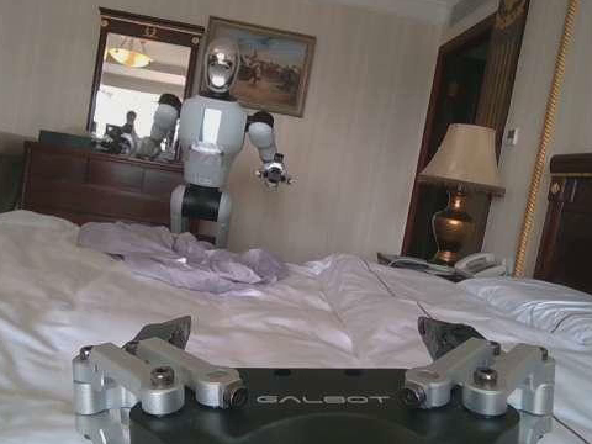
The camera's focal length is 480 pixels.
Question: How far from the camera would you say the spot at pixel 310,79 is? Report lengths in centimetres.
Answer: Looks like 362.6 cm.

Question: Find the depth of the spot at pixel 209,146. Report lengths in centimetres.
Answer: About 200.9 cm from the camera.

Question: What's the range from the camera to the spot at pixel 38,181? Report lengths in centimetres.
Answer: 300.3 cm from the camera.

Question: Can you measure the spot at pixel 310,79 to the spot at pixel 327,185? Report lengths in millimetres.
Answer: About 815 mm.

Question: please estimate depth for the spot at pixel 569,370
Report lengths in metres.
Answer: Maybe 0.741 m.

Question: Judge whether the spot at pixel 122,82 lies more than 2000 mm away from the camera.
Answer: yes

